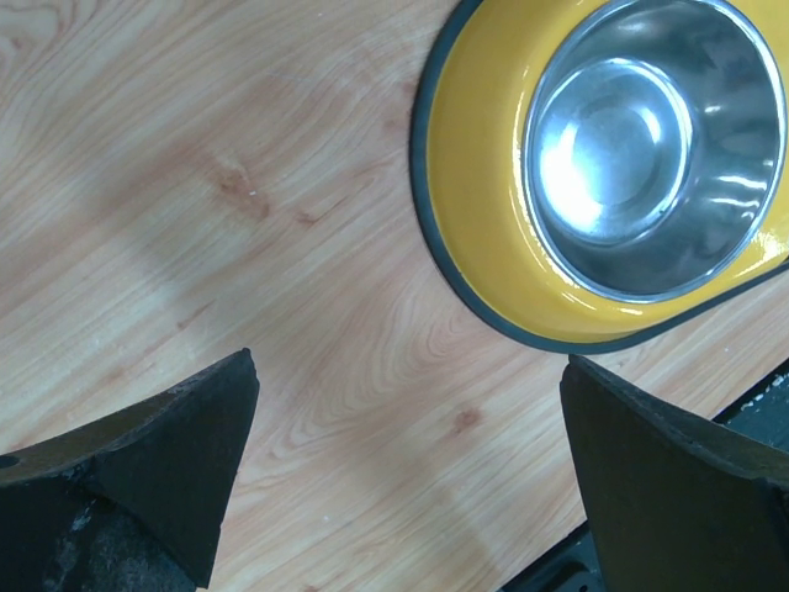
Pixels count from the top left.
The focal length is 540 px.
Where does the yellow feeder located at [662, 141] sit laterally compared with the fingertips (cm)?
Right: 13.2cm

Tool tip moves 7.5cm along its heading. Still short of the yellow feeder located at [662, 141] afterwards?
Yes

